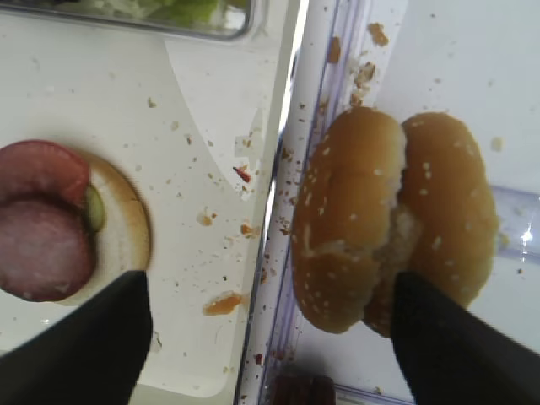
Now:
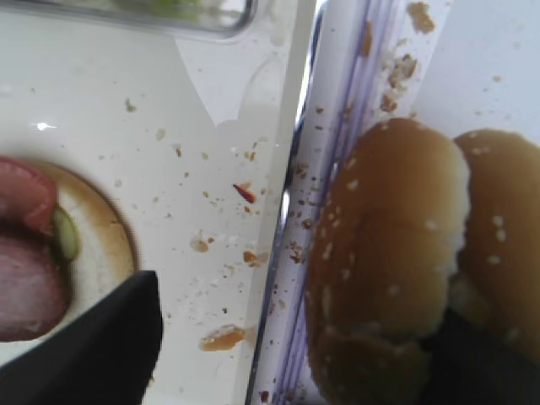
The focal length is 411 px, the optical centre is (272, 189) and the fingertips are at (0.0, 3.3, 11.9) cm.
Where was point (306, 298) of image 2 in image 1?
[292, 249]
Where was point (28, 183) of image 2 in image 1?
[67, 163]
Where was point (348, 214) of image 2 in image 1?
[323, 171]
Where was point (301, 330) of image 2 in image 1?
[289, 294]
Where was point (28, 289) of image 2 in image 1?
[62, 252]
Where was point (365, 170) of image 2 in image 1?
[334, 141]
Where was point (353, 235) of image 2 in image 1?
[326, 184]
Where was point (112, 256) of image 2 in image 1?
[132, 226]
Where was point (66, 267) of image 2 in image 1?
[93, 236]
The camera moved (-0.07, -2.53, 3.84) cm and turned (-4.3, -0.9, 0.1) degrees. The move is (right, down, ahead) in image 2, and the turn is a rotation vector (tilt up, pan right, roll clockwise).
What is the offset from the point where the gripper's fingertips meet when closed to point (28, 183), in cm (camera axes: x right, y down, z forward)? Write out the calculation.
In image 1: (67, 163)
Lens distortion: small
Corrected for the turn = (67, 163) rotated by (4.3, 0.9, -0.1) degrees = (73, 132)
Parallax in y = 132 − 183 = -51 px
Pixels from centre = 132 − 189 = -57 px
Depth = (focal length × move down − pixels from centre × move ahead) / parallax = (411 × (-2.53) − (-57) × 3.84) / (-51) = (-1039.83 − (-218.88)) / (-51) = -820.95 / (-51) = 16.1 cm
Right of the camera = (x − centre x) × depth / focal length = (28 − 272) × 16.1 / 411 = -9.6 cm
Down from the camera = (y − centre y) × depth / focal length = (183 − 189) × 16.1 / 411 = -0.2 cm
From the fingertips = (right, down, depth) − fingertips = (-9.6, -0.2, 16.1) − (0.0, 3.3, 11.9) = (-9.6, -3.5, 4.2) cm
Is that point where the fingertips would close? no
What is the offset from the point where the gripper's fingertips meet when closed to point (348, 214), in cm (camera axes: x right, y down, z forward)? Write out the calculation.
In image 1: (323, 171)
Lens distortion: small
Corrected for the turn = (323, 171) rotated by (4.3, 0.9, -0.1) degrees = (330, 140)
Parallax in y = 140 − 214 = -74 px
Pixels from centre = 140 − 189 = -49 px
Depth = (focal length × move down − pixels from centre × move ahead) / parallax = (411 × (-2.53) − (-49) × 3.84) / (-74) = (-1039.83 − (-188.16)) / (-74) = -851.67 / (-74) = 11.5 cm
Right of the camera = (x − centre x) × depth / focal length = (348 − 272) × 11.5 / 411 = 2.1 cm
Down from the camera = (y − centre y) × depth / focal length = (214 − 189) × 11.5 / 411 = 0.7 cm
From the fingertips = (right, down, depth) − fingertips = (2.1, 0.7, 11.5) − (0.0, 3.3, 11.9) = (2.1, -2.6, -0.4) cm
Is that point where the fingertips would close? no
